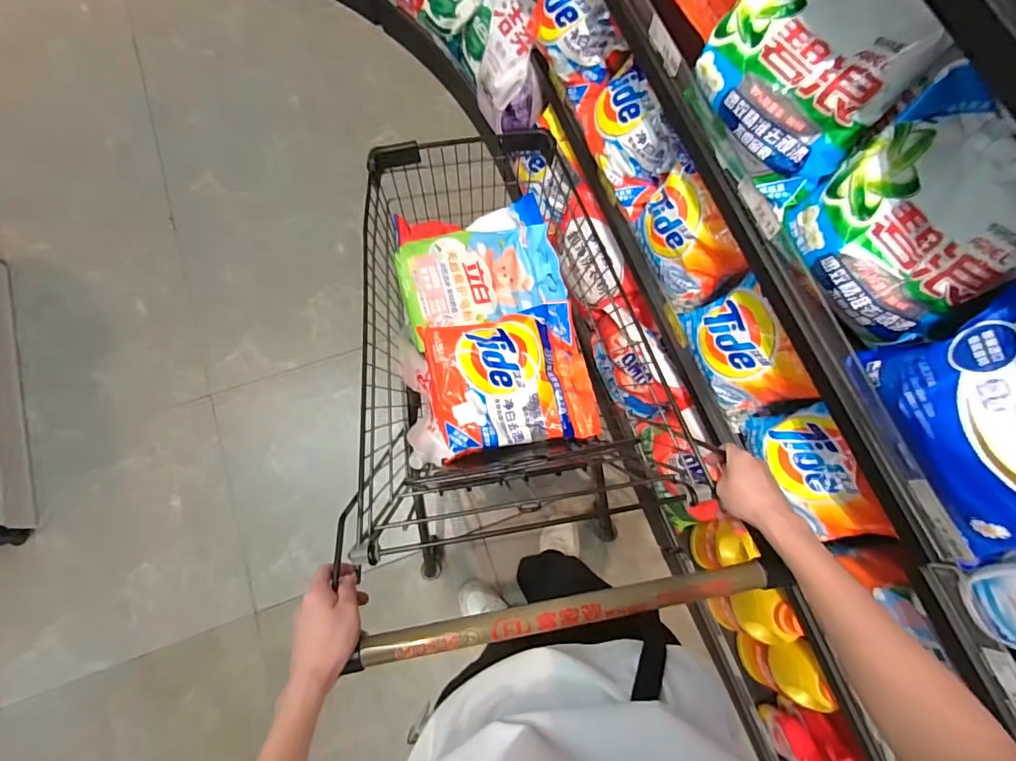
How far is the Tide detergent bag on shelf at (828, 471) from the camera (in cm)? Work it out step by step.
Opposite edges: (747, 419), (896, 536)
Physical size ~ 31.0 cm
Size in the image = sqrt((896 - 747)**2 + (536 - 419)**2) = 189 px
Focal length ~ 490 px
Depth = focal length * physical size / size in the image = 490 * 31.0 / 189 = 80.4 cm
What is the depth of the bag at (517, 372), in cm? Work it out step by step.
Opposite edges: (410, 436), (598, 404)
Physical size ~ 34.6 cm
Size in the image = sqrt((598 - 410)**2 + (436 - 404)**2) = 191 px
Depth = focal length * physical size / size in the image = 490 * 34.6 / 191 = 88.8 cm
